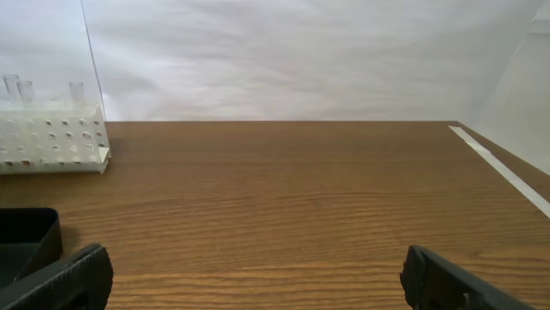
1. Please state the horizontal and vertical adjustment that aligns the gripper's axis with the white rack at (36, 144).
It's 30.3 centimeters to the left and 8.9 centimeters down.
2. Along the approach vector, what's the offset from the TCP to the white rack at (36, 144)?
Close to 29.7 centimeters.
